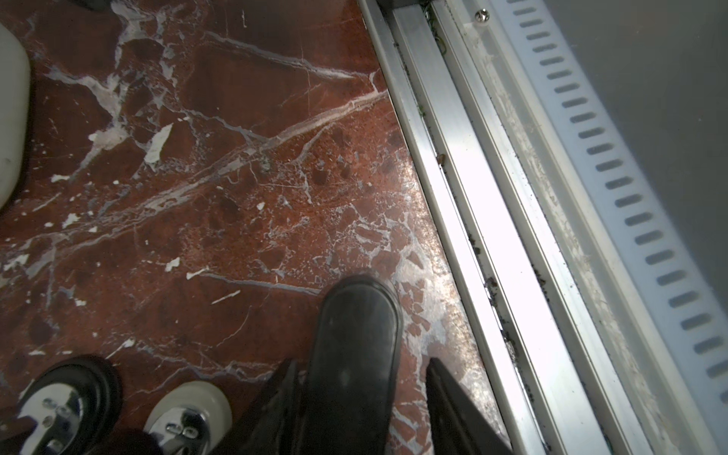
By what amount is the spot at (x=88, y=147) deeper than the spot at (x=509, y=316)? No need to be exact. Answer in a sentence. The spot at (x=88, y=147) is 2 cm farther back.
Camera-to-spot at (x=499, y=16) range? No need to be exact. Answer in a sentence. I'd say 19 cm.
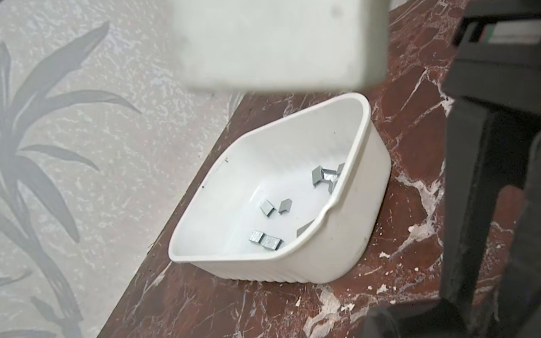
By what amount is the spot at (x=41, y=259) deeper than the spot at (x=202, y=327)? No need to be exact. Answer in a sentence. The spot at (x=41, y=259) is 22 cm farther back.
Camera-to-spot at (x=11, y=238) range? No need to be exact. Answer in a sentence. I'd say 60 cm.
